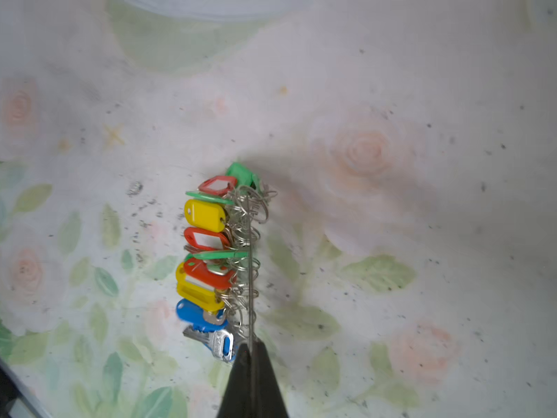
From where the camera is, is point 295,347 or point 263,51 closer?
point 295,347

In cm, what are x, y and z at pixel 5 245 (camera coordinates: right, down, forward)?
(-31.5, 3.8, 23.2)

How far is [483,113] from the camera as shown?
20.0cm

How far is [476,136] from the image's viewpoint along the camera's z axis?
0.199 meters

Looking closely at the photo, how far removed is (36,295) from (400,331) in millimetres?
363

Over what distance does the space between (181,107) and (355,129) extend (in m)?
0.162

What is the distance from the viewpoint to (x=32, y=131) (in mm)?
239

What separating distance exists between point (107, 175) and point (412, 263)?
293 millimetres

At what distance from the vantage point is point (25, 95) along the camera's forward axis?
243mm

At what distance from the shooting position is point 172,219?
0.216 metres

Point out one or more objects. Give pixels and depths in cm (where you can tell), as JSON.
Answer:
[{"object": "silver metal key", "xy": [211, 338], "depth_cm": 16.0}, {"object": "keyring", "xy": [249, 217]}, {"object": "counter", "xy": [303, 173], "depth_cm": 20.9}]

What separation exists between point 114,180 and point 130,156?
2.9cm

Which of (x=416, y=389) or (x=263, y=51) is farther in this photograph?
(x=263, y=51)

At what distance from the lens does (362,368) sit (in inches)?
7.58

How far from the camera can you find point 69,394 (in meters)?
0.213

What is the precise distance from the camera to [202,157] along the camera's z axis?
0.218m

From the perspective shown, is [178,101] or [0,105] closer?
[178,101]

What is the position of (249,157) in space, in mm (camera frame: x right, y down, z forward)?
(-28, -43, 214)
